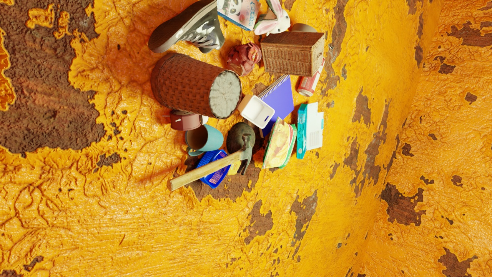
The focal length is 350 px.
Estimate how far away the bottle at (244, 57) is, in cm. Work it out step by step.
Endpoints: (226, 58), (261, 58)
Actual span: about 10.8 cm
Apparent span = 261 - 226 = 35 px
Depth = focal length * actual span / apparent span = 350 * 10.8 / 35 = 108.0 cm
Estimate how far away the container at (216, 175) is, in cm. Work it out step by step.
Endpoints: (224, 150), (203, 182)
Actual span: about 12.3 cm
Apparent span = sqrt((224 - 203)^2 + (182 - 150)^2) = 38 px
Depth = focal length * actual span / apparent span = 350 * 12.3 / 38 = 113.3 cm
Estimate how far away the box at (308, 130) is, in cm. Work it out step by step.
Endpoints: (304, 103), (302, 158)
Actual span: about 24.0 cm
Apparent span = sqrt((304 - 302)^2 + (158 - 103)^2) = 55 px
Depth = focal length * actual span / apparent span = 350 * 24.0 / 55 = 152.7 cm
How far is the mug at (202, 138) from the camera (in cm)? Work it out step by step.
Endpoints: (186, 148), (223, 137)
Actual span: about 11.6 cm
Apparent span = sqrt((223 - 186)^2 + (148 - 137)^2) = 39 px
Depth = focal length * actual span / apparent span = 350 * 11.6 / 39 = 104.1 cm
